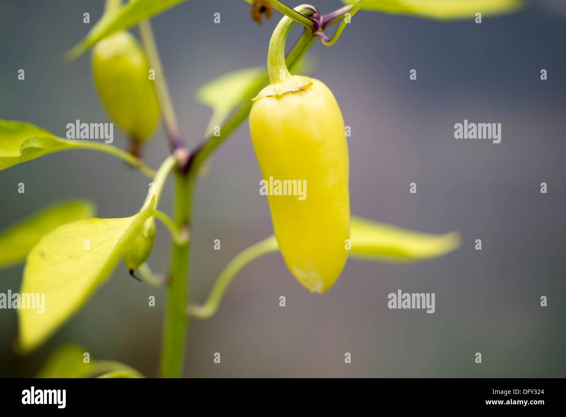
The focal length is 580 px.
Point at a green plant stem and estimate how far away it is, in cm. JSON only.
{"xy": [177, 286], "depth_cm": 19.4}
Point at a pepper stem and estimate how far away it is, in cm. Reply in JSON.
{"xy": [279, 46], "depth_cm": 14.5}
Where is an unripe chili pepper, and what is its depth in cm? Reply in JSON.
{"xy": [311, 160], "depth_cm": 13.8}
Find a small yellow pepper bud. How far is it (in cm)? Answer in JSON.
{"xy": [126, 84], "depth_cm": 20.5}
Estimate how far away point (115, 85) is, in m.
0.20
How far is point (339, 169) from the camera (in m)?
0.14
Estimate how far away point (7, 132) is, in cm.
16.0
